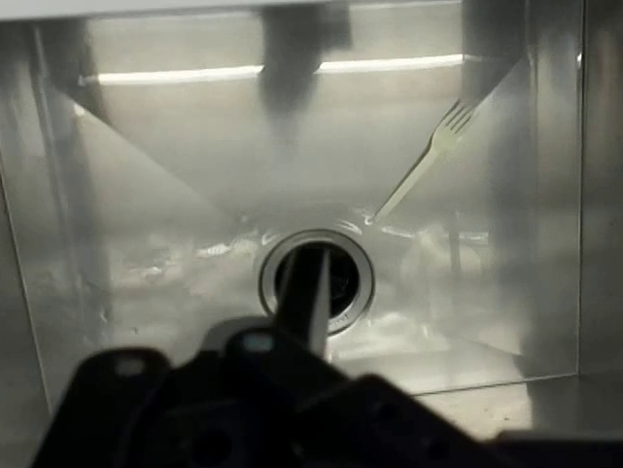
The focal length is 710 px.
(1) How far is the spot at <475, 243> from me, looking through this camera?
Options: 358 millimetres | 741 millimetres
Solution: 741 millimetres
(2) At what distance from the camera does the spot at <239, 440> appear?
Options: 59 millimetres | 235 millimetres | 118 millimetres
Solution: 118 millimetres
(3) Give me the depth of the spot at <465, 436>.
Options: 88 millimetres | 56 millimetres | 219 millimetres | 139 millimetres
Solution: 88 millimetres
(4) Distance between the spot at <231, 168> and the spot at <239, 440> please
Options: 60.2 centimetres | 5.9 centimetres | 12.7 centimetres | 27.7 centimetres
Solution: 60.2 centimetres
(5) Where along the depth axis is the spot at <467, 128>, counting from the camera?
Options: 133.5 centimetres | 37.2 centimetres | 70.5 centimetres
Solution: 70.5 centimetres
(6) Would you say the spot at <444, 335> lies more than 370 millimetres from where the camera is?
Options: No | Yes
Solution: Yes
